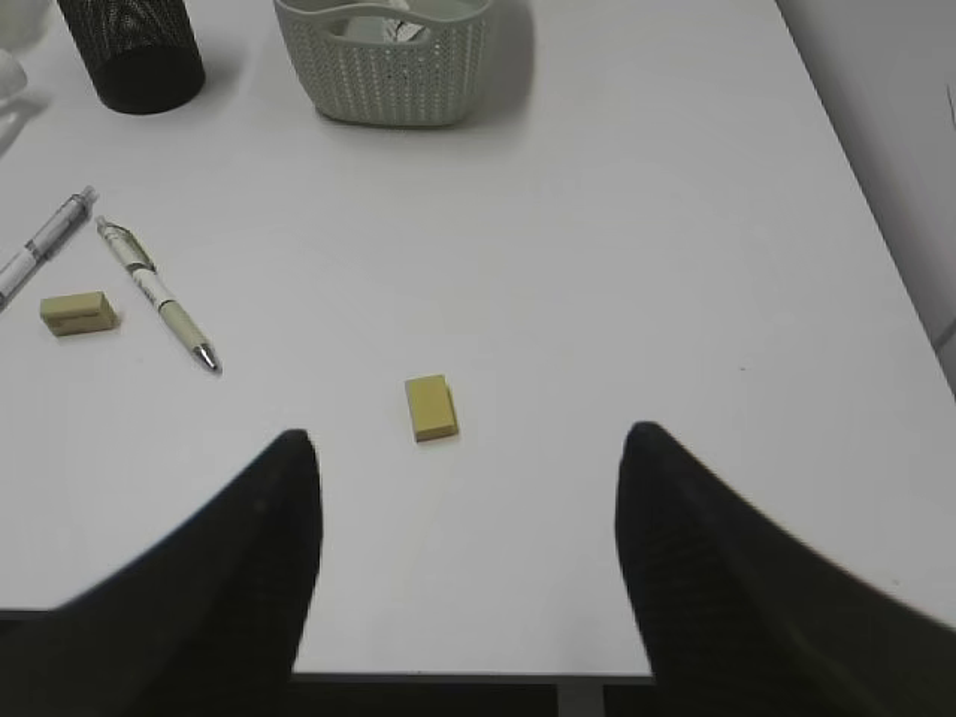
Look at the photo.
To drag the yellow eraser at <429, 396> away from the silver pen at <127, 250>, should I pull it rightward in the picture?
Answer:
yes
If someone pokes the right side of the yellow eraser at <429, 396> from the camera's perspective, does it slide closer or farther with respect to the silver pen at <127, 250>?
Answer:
closer
